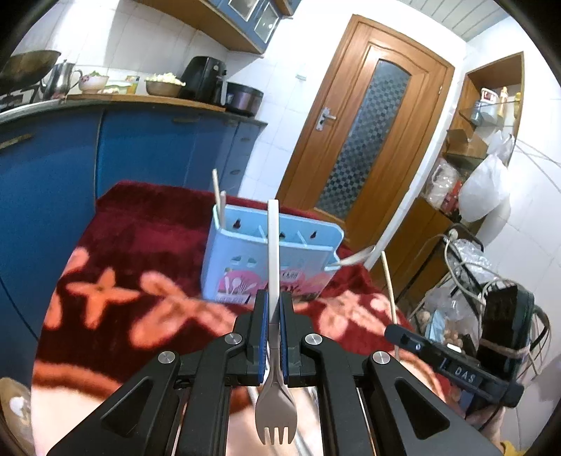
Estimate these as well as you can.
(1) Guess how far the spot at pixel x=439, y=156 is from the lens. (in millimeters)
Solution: 1056
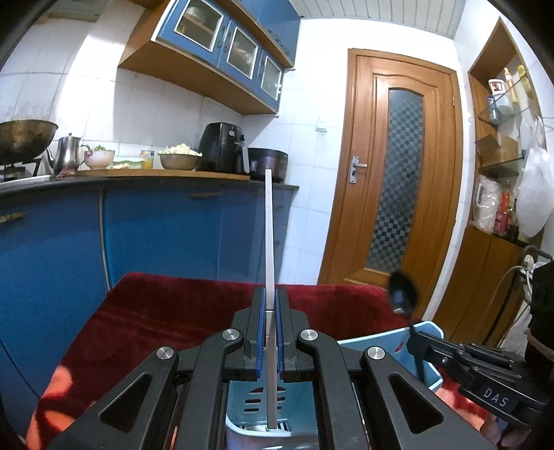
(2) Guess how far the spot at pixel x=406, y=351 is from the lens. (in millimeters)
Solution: 161
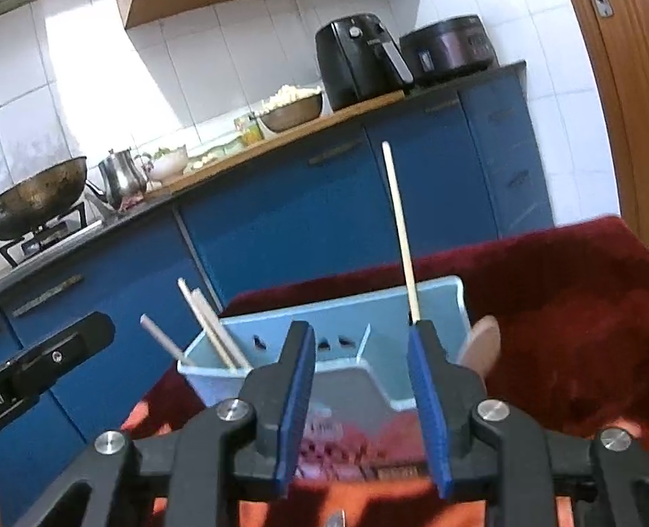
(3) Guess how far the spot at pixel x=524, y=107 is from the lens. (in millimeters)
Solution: 1281
